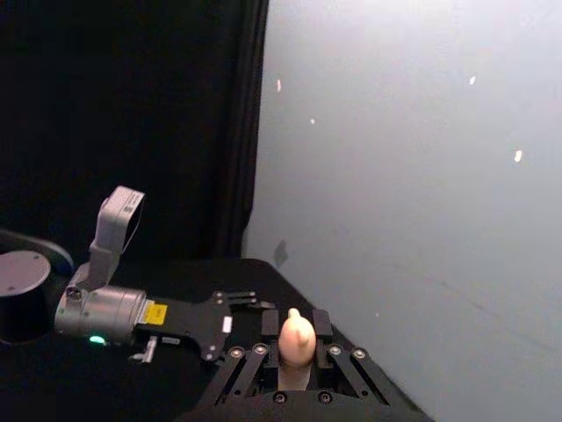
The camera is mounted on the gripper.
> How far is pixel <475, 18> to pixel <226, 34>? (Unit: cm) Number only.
64
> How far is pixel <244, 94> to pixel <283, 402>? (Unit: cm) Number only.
92
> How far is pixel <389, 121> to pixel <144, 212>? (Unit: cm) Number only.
64
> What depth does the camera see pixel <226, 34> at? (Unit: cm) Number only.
89
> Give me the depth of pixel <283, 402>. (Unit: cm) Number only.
10
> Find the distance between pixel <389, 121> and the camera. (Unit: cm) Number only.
55
